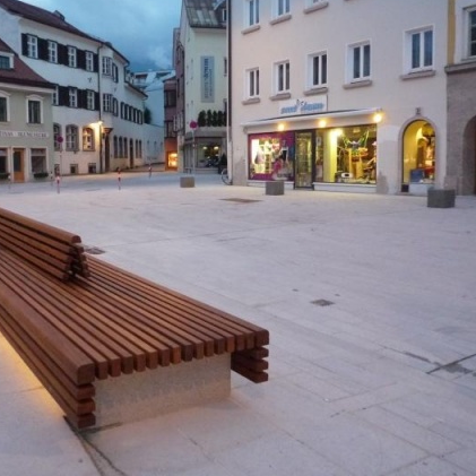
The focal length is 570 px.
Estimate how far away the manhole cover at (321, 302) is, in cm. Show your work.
Opposite edges: (311, 303), (334, 303)
Physical size ≈ 25.0 cm
Size in pixels = 334 − 311 = 23 px
Distance from the camera = focal length × physical size ÷ size in pixels = 570 × 25.0 ÷ 23 = 619.6 cm
